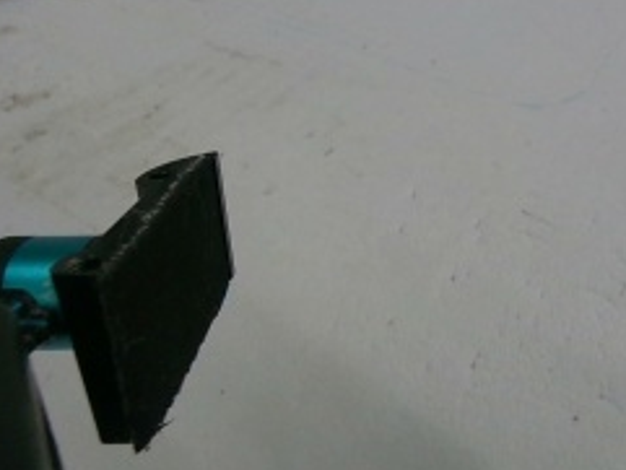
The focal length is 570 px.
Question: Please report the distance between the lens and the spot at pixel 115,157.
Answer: 0.246 m

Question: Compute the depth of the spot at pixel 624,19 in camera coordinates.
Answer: 0.301 m

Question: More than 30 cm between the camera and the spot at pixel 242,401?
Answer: Nope

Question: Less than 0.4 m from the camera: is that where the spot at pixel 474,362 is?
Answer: Yep

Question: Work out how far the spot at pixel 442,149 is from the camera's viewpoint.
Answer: 0.234 m

